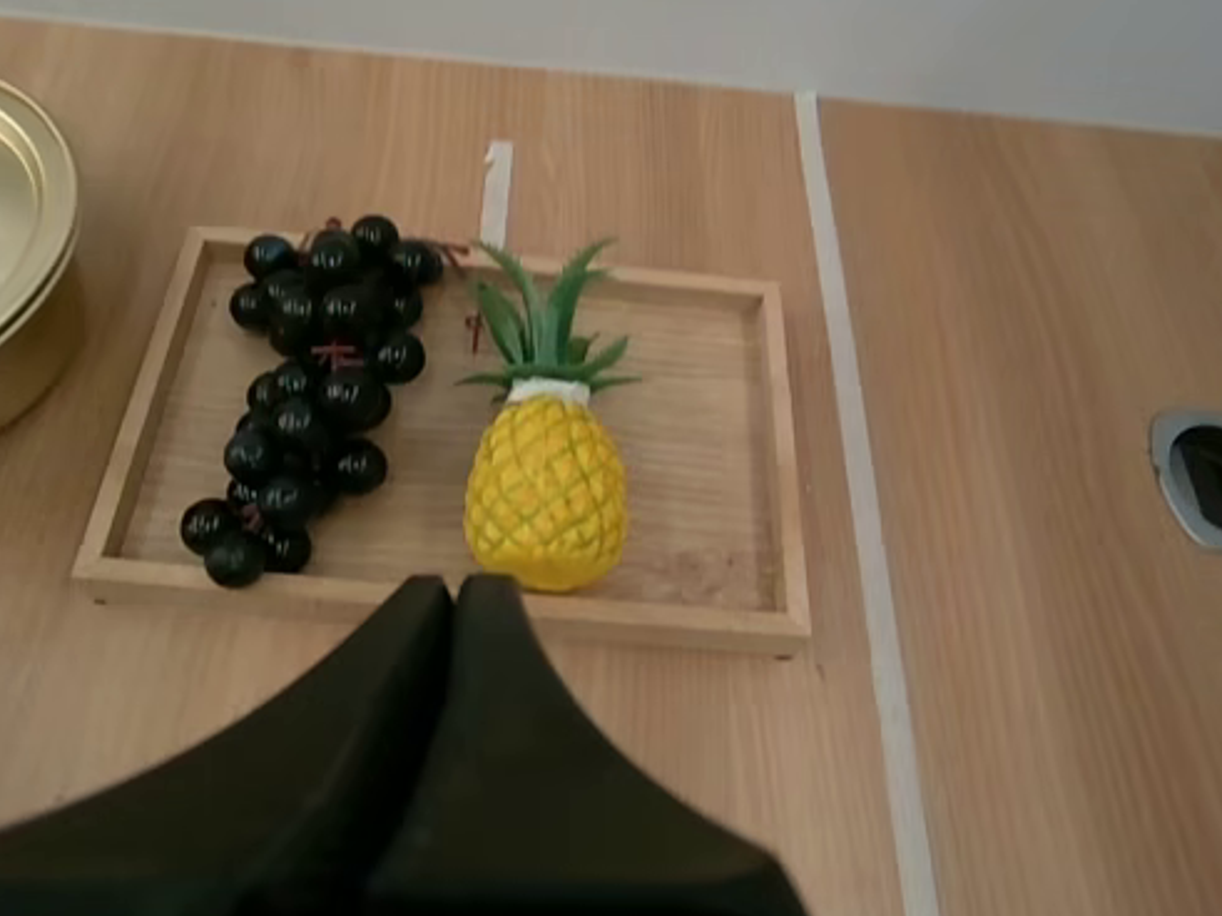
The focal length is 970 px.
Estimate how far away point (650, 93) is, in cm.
52.6
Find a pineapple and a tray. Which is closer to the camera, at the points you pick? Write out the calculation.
Pineapple: pixel (548, 496), depth ≈ 32.0 cm
Tray: pixel (708, 576), depth ≈ 37.1 cm
Depths: 32.0 < 37.1
Closer: pineapple
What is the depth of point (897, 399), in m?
0.433
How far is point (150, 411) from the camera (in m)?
0.371
